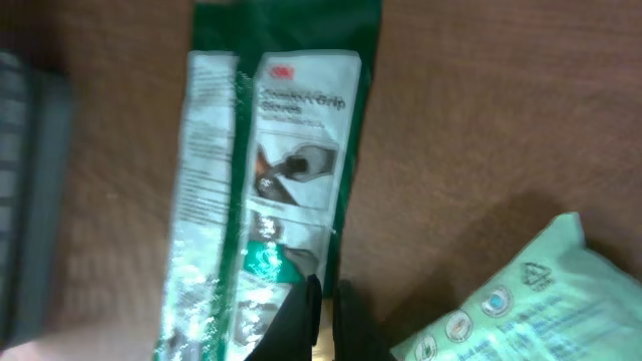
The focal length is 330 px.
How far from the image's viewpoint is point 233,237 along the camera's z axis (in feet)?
0.699

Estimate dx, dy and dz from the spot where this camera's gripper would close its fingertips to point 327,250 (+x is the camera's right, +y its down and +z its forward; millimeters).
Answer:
(6, 6, 93)

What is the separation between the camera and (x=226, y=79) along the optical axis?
0.723 feet

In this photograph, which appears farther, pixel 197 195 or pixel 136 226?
pixel 136 226

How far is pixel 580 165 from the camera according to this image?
0.135 metres

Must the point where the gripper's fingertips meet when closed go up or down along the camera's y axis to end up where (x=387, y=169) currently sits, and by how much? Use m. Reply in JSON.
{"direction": "up", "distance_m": 0.040}

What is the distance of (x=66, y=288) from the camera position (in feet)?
1.174

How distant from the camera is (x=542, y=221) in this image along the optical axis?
5.57 inches

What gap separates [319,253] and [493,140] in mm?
107

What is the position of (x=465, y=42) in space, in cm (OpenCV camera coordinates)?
(7.2, -6.7, 15.8)

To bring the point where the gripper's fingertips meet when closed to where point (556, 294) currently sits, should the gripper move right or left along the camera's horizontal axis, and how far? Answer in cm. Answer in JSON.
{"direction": "right", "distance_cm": 8.4}

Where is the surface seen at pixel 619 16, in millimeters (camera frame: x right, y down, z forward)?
(121, -65, 130)

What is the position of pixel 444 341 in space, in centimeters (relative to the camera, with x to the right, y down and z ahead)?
(5.3, 6.8, 13.5)

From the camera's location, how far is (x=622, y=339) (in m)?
0.103

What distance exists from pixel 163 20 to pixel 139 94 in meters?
0.068

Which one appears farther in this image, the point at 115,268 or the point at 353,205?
the point at 115,268

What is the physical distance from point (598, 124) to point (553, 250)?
2.23 inches

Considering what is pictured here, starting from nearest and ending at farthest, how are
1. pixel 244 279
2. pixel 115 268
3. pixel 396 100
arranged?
1. pixel 396 100
2. pixel 244 279
3. pixel 115 268

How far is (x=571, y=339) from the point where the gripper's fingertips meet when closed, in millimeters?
88

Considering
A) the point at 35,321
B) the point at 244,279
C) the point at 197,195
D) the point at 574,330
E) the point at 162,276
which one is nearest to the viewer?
the point at 574,330

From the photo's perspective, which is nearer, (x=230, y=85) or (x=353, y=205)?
(x=353, y=205)

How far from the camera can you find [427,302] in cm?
16.5

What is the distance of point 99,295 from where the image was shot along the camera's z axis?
12.72 inches

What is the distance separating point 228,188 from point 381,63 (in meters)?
0.124

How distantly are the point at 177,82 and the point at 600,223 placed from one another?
0.286 m

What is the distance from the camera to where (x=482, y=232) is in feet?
0.503

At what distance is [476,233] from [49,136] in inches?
16.10
